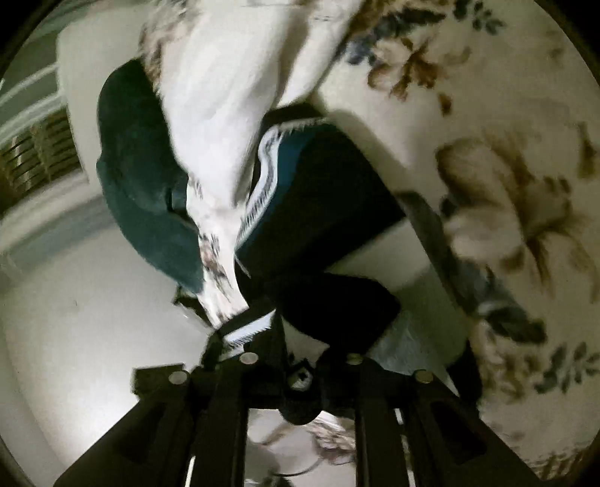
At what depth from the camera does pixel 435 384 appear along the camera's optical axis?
2.38 inches

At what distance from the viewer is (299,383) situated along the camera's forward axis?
3.14 inches

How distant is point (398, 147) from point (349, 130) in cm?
5.2

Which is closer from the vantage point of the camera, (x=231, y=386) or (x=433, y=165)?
(x=231, y=386)

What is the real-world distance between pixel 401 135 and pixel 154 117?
627mm

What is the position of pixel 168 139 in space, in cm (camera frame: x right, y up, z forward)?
(-32.0, 28.4, 45.3)

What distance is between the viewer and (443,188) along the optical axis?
149 mm

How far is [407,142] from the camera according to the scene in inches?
6.24

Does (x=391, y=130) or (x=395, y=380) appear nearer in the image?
(x=395, y=380)

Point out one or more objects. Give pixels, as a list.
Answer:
- green cloth [143, 180]
- garment [319, 195]

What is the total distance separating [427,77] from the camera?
0.382 feet

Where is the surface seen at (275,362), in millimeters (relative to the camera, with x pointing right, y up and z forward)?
(-9, -42, 83)

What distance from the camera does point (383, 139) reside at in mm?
173

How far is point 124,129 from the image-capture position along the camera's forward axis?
456 mm

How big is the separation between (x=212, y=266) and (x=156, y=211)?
252mm

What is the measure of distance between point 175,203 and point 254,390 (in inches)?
21.84

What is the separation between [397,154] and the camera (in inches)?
6.68

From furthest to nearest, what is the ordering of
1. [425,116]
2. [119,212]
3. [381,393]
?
[119,212] → [425,116] → [381,393]
